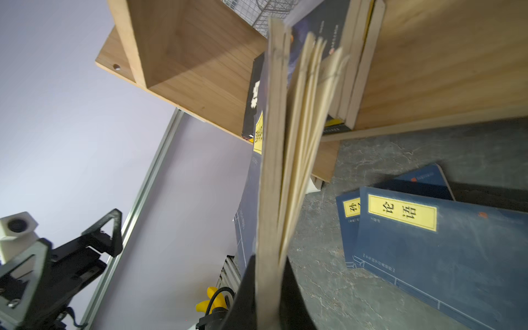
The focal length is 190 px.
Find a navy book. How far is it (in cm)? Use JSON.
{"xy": [448, 250], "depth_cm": 23.2}
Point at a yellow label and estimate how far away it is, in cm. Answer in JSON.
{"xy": [417, 214], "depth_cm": 26.3}
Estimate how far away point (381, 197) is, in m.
0.304
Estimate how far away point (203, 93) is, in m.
0.316
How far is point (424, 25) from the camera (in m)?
0.161
